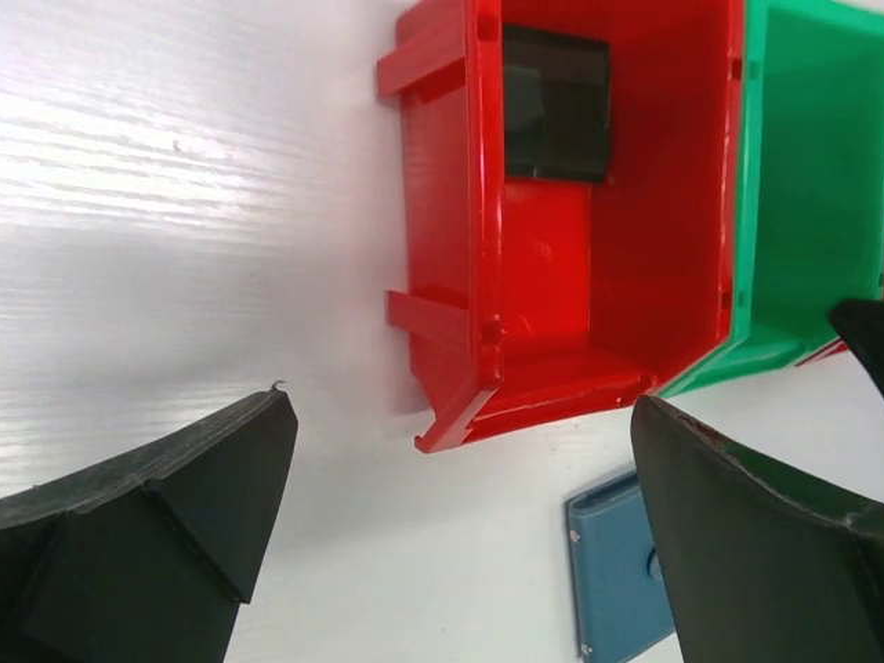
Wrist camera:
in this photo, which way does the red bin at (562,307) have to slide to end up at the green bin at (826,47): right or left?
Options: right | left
right

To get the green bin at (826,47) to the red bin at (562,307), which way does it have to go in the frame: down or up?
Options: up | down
down

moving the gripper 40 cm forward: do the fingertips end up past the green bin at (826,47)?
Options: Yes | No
Yes

